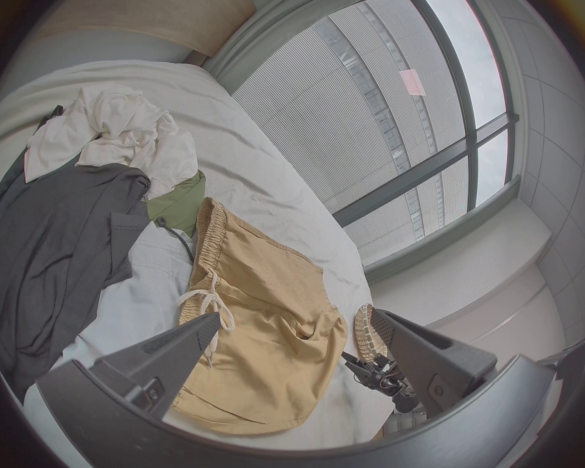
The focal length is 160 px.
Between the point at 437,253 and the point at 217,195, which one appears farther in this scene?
the point at 437,253

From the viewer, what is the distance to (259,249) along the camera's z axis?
37.5cm

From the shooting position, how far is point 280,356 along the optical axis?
0.273 meters

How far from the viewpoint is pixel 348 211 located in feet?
4.879

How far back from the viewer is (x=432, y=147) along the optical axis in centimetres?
106.1

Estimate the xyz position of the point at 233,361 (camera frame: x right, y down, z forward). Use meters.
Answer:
(-0.085, 0.184, 0.188)

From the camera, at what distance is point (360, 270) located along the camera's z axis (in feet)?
4.204

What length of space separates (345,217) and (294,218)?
99.7 cm

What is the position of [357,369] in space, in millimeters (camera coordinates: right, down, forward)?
(161, 338, 312)

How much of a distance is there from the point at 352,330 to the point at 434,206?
5.504 ft

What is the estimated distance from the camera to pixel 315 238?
2.373ft

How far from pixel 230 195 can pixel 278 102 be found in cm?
95.5

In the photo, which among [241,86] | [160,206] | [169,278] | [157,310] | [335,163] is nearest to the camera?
[157,310]

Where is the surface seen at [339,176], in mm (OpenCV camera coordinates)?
(395, -489, 1294)

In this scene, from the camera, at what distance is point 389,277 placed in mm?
1910

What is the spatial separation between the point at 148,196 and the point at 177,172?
0.068 metres

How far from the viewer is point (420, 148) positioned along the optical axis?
42.77 inches

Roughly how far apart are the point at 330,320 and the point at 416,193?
1543 mm

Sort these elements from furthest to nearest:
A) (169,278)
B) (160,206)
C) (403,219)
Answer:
1. (403,219)
2. (160,206)
3. (169,278)

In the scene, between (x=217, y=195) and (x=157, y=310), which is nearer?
(x=157, y=310)

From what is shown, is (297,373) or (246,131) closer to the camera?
(297,373)

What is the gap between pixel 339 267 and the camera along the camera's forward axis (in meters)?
0.827

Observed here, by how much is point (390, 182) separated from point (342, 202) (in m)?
0.501
